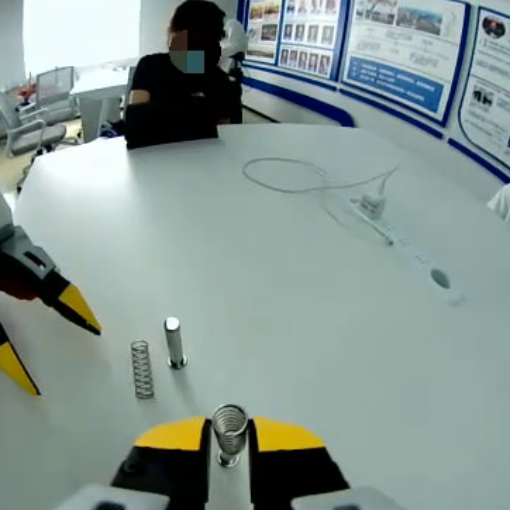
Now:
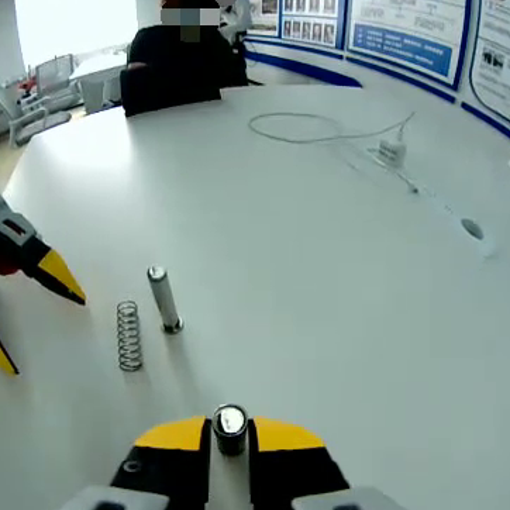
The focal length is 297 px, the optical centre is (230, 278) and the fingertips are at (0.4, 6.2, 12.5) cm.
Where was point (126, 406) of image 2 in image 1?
[140, 426]
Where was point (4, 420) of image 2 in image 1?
[26, 435]
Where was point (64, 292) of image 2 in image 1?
[81, 323]
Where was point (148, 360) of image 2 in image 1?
[159, 390]
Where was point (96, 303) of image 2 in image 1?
[110, 336]
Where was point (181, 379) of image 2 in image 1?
[187, 405]
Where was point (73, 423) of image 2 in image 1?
[94, 439]
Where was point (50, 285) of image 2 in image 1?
[68, 315]
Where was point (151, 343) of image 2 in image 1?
[161, 375]
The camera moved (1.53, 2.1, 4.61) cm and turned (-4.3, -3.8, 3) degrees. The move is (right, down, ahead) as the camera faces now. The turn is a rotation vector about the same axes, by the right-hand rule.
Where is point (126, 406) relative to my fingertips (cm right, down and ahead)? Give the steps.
Match in image 1: (140, 426)
Lens distortion: noticeable, but triangulation still works here
Corrected for the turn = (140, 426) rotated by (4.3, 3.8, -3) degrees = (171, 401)
Parallax in x = 171 - 126 = 45 px
Pixels from centre = 171 - 230 = -59 px
Depth = (focal length · move right - pixels from centre · move ahead) / parallax = (297 · 1.53 - (-59) · 4.61) / 45 = (454.41 - (-271.99)) / 45 = 726.4 / 45 = 16.1 cm
Right of the camera ≈ -6.4 cm
Down from the camera ≈ 7.8 cm
Offset = (right, down, depth) - fingertips = (-6.4, 7.8, 16.1) - (0.4, 6.2, 12.5) = (-6.8, 1.6, 3.6) cm
If I closed now, would that point be between the fingertips? no
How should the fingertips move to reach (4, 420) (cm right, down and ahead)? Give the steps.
Match in image 1: (26, 435)
Lens distortion: too large to triangulate
Depth by eye ≈ 15.1 cm
Right of the camera ≈ -16.5 cm
Down from the camera ≈ 10.4 cm
Offset = (right, down, depth) - fingertips = (-16.5, 10.4, 15.1) - (0.4, 6.2, 12.5) = (-16.9, 4.2, 2.6) cm
If I closed now, would that point be between the fingertips? no
